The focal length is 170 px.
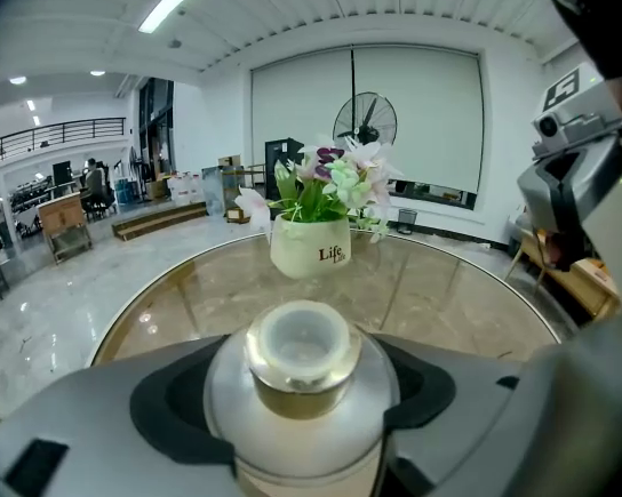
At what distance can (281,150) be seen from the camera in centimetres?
197.8

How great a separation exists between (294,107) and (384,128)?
166.1cm

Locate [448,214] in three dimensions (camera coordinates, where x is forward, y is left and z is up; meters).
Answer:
(1.910, -1.775, 0.438)

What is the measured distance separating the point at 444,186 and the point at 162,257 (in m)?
3.293

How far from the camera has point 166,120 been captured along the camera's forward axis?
3.373 meters

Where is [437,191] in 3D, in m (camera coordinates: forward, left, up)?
(2.051, -1.738, 0.778)

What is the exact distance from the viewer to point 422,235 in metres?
2.013

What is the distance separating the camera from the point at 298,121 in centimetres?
230.7

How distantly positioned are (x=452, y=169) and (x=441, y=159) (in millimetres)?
192

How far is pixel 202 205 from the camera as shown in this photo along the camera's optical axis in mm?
2881

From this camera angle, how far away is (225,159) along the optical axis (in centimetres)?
270.1

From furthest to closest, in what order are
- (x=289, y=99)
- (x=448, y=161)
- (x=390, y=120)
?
(x=289, y=99), (x=448, y=161), (x=390, y=120)

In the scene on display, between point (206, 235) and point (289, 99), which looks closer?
point (206, 235)

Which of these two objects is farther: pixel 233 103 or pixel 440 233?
pixel 233 103

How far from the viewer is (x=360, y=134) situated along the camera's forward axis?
4.959 ft

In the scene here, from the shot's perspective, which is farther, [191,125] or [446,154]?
[191,125]

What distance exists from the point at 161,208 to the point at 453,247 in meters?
4.275

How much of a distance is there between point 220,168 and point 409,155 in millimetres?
2679

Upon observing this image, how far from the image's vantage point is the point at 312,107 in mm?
2158

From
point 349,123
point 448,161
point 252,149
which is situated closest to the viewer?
point 349,123

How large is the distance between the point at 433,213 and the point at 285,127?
250.2 centimetres

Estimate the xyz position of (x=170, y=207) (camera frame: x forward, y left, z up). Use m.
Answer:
(2.437, 2.424, 0.728)

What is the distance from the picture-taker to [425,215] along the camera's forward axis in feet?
6.663
